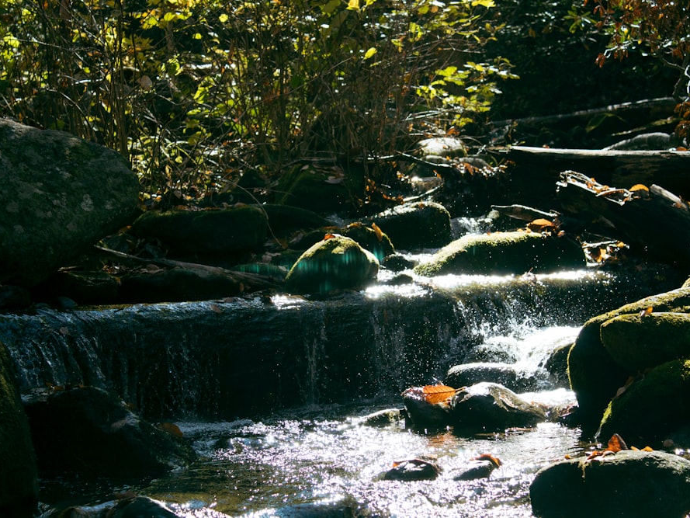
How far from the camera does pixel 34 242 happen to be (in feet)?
19.4

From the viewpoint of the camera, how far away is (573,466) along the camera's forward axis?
385 cm

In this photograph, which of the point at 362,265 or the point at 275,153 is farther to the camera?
the point at 275,153

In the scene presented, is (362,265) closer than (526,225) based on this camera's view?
Yes

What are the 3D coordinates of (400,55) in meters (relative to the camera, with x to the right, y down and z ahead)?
(0.70, -2.54, 10.21)

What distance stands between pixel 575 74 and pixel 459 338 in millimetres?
11683

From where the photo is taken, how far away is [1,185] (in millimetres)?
6010

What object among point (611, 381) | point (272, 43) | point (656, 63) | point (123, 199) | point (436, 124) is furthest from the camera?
point (656, 63)

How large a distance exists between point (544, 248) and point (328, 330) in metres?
3.03

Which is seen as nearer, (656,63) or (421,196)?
(421,196)

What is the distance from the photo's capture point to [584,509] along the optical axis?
371cm

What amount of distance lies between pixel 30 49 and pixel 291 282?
363 cm

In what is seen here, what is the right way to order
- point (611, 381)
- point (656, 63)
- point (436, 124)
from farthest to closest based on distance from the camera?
point (656, 63)
point (436, 124)
point (611, 381)

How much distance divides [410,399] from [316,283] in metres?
1.98

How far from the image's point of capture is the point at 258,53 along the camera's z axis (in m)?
9.50

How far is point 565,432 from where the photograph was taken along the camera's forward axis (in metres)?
5.07

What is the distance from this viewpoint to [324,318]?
659 cm

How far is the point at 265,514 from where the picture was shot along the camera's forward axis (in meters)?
3.79

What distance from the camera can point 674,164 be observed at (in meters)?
9.50

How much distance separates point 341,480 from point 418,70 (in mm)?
7289

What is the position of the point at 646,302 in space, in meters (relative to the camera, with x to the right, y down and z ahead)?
(2.01, 0.29, 5.43)

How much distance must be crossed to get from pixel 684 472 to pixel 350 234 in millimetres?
5344

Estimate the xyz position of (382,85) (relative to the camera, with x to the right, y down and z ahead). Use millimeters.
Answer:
(466, -2173, 10228)
